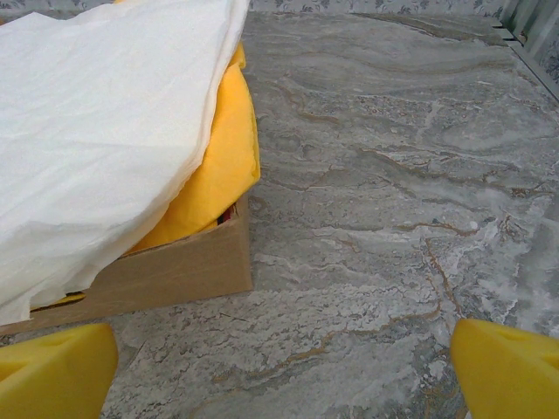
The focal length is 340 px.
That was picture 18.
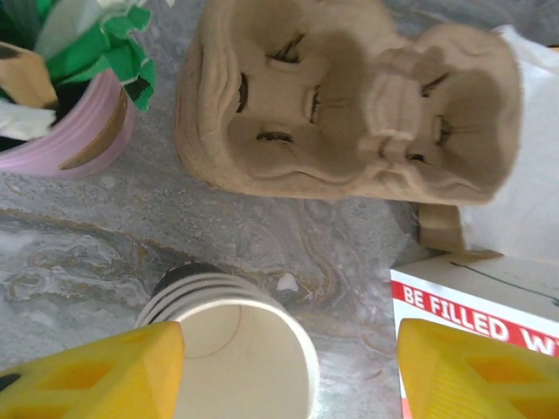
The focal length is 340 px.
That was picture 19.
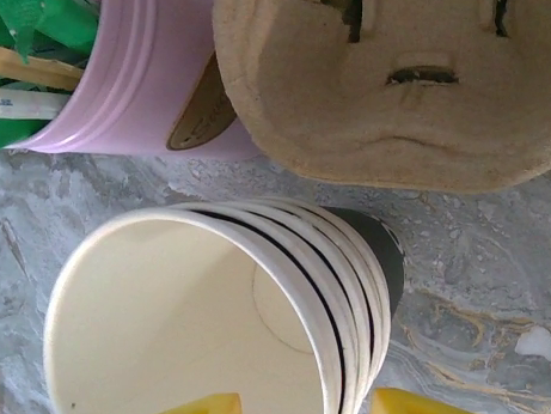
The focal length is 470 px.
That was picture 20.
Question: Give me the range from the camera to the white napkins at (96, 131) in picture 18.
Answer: 0.160 m.

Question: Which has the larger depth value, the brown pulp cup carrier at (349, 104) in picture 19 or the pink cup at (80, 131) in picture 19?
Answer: The brown pulp cup carrier.

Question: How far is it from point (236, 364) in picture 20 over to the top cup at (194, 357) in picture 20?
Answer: 0.021 m.

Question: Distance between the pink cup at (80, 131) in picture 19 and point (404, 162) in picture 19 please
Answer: 0.166 m.

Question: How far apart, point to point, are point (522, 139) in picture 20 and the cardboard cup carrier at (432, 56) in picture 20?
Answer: 0.051 m.

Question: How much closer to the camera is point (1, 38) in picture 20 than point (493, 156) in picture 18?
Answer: 0.095 m.

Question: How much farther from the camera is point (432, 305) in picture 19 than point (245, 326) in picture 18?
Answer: 0.162 m.

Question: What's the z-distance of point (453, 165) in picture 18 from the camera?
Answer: 0.219 m.

